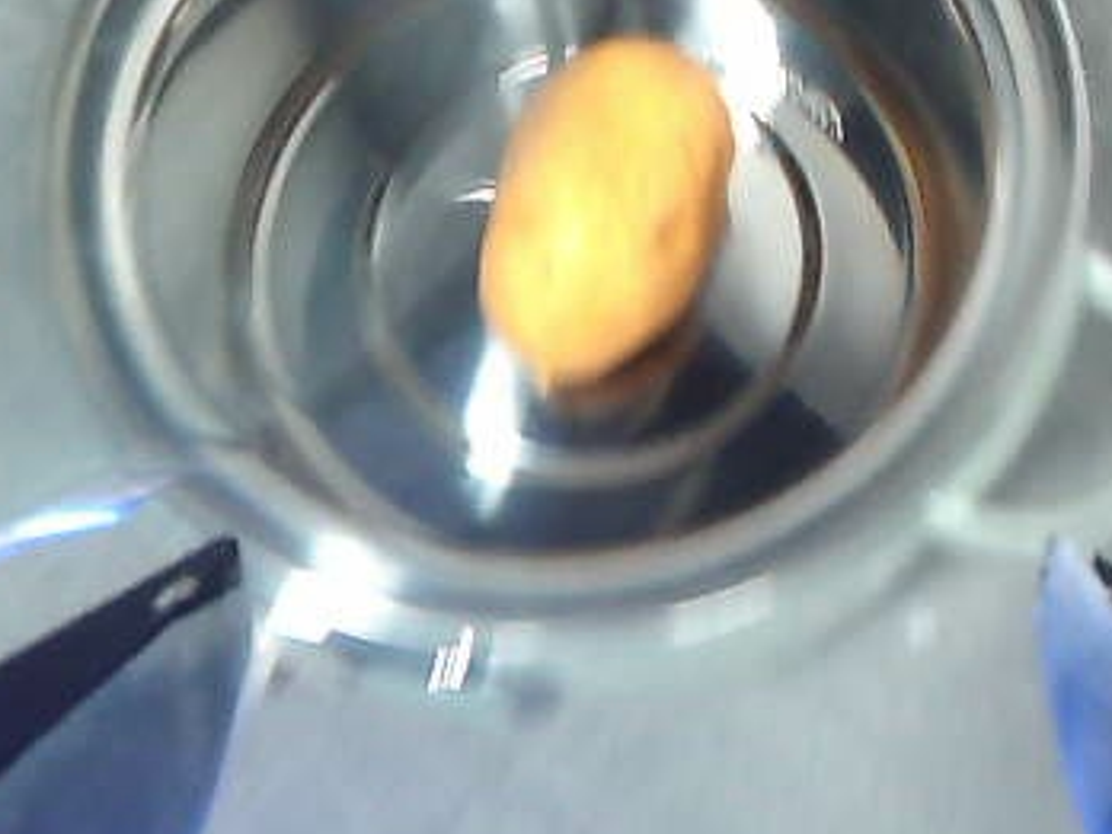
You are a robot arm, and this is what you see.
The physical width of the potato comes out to 5.7 centimeters.
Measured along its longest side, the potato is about 9.3 centimeters.
